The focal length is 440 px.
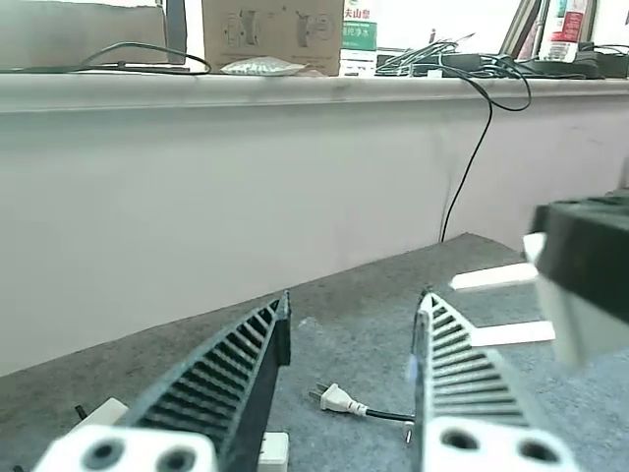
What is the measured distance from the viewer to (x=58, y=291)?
450 mm

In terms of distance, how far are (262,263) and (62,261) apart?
22.6 centimetres

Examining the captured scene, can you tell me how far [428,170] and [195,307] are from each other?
403mm

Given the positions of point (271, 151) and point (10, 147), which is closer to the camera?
point (10, 147)

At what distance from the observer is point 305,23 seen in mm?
518

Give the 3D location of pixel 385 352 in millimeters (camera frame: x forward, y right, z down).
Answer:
(483, 76, 124)

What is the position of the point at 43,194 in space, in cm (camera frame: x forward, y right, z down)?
(41.9, -25.6, -4.2)

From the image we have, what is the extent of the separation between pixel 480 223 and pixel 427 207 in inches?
5.50

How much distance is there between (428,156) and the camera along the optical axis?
26.84 inches

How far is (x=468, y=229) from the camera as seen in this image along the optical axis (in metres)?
0.786

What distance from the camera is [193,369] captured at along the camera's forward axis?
97mm

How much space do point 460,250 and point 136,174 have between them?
532mm

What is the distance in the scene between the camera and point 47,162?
40.9 centimetres

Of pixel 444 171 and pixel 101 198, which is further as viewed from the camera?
pixel 444 171

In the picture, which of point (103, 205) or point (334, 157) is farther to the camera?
point (334, 157)

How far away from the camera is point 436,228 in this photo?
28.92 inches

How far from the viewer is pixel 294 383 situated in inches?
17.51

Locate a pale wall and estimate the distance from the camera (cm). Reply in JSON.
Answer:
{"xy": [246, 196], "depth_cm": 54.3}
